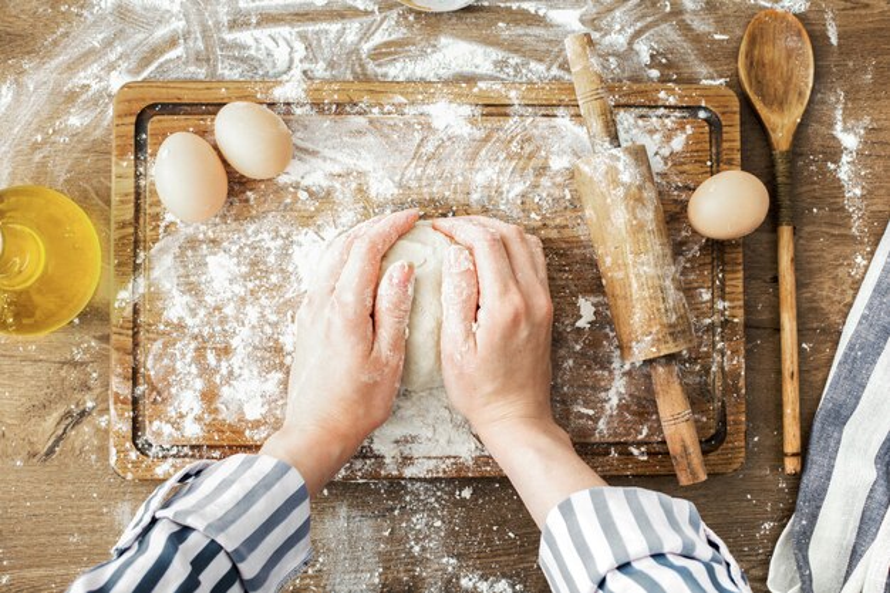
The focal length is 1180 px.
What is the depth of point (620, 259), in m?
0.726
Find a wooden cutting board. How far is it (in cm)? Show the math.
Position in the image: (387, 171)
Edge pixels: (114, 273), (737, 243)
Span in the image = √((737 - 114)² + (273 - 243)²) = 624 px
Actual span ≈ 40.7 cm
Depth = focal length × actual span / span in the image = 1180 × 40.7 / 624 = 77.0 cm
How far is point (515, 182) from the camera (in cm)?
77.5
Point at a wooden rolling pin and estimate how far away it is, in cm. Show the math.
Position in the image: (634, 259)
Edge pixels: (575, 37), (694, 481)
Span in the image = √((694 - 575)² + (481 - 37)²) = 460 px
Actual span ≈ 28.3 cm
Depth = focal length × actual span / span in the image = 1180 × 28.3 / 460 = 72.6 cm
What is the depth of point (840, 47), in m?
0.803
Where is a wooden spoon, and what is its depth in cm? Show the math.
Position in the image: (781, 117)
Edge pixels: (772, 10), (794, 471)
Span in the image = √((794 - 772)² + (471 - 10)²) = 462 px
Actual span ≈ 30.7 cm
Depth = focal length × actual span / span in the image = 1180 × 30.7 / 462 = 78.4 cm
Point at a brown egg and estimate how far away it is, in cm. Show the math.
Position in the image: (189, 178)
Edge pixels: (174, 134), (205, 219)
Span in the image = √((205 - 174)² + (219 - 134)²) = 90 px
Actual span ≈ 5.6 cm
Depth = focal length × actual span / span in the image = 1180 × 5.6 / 90 = 73.4 cm
